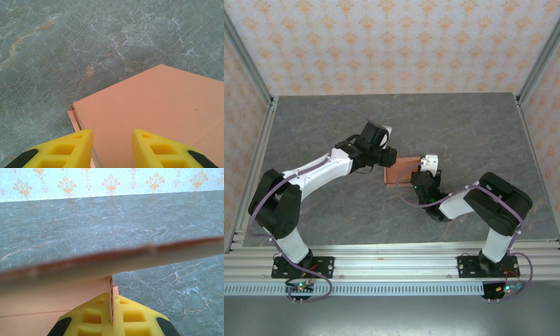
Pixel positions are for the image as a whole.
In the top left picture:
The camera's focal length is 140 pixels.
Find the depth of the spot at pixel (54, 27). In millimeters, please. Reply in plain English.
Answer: Measured from the camera, the spot at pixel (54, 27) is 218 mm away.
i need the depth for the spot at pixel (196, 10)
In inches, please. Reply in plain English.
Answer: The range from the camera to the spot at pixel (196, 10) is 11.9 in.
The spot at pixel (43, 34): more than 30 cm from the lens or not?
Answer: no
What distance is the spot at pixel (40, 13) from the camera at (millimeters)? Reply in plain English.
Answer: The camera sees the spot at pixel (40, 13) at a depth of 216 mm.
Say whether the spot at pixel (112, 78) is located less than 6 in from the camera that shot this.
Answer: no
